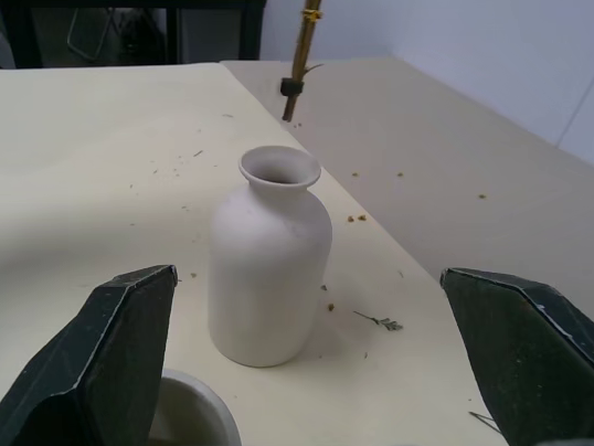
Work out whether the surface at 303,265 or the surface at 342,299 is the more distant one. The surface at 342,299
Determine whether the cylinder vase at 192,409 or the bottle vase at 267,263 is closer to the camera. The cylinder vase
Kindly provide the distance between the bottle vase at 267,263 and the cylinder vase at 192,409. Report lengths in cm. 10.8 cm
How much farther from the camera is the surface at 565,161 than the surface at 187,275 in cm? 34.3 cm
